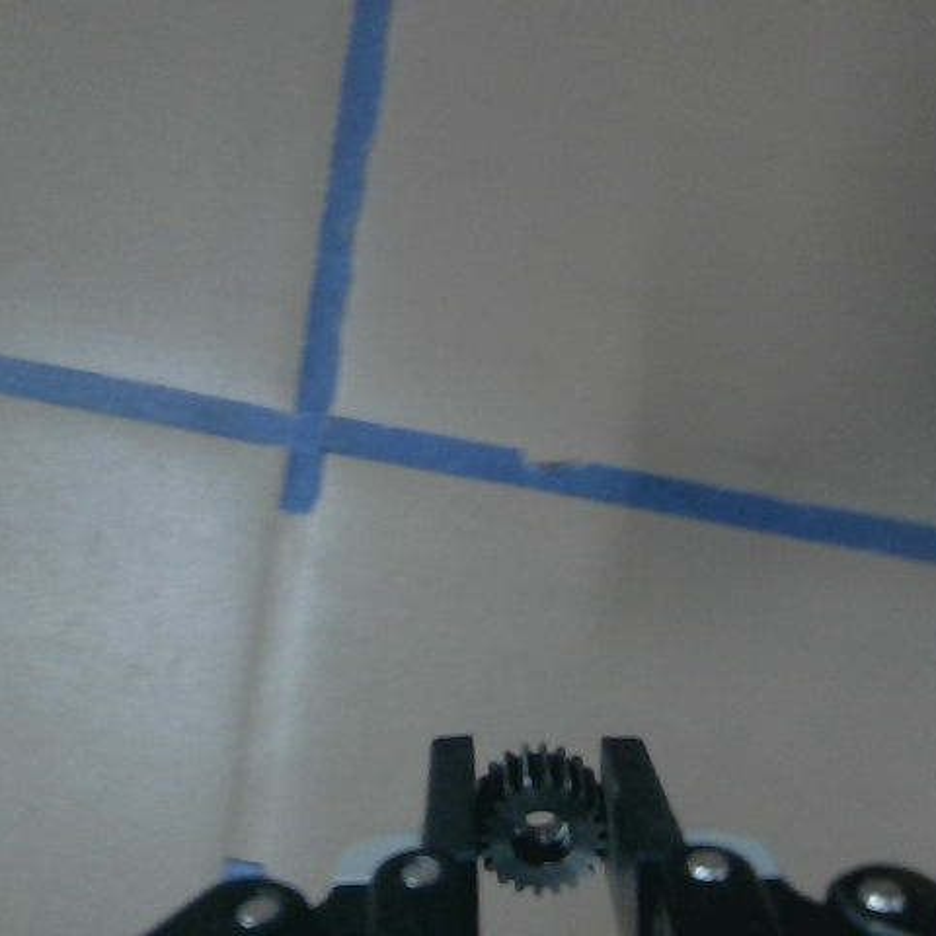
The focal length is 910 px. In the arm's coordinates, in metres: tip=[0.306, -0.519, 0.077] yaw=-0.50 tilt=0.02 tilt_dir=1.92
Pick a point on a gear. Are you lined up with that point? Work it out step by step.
Gear: pixel (541, 814)
Spot straight below the gripper: (520, 654)
Offset right in the picture ≈ 0.000 m
Offset up in the picture ≈ 0.008 m (measured in the arm's xy plane; from this camera angle, the point appears below the landing spot)
Picture right, in the arm's axes = (cos(yaw), sin(yaw)) = (cos(-0.50), sin(-0.50)) = (0.878, -0.479)
Picture up, in the arm's axes = (-sin(yaw), cos(yaw)) = (0.479, 0.878)
Move = offset right × picture right + offset up × picture up = 0.000 × (0.878, -0.479) + 0.008 × (0.479, 0.878) = (0.004, 0.007) m
Goal = tip + move = (0.306, -0.519) + (0.004, 0.007) = (0.310, -0.512) m
Distance to move = √(0.004² + 0.007²) = 0.008 m
Lined up (within 0.02 m)? 0.008 < 0.02, so yes
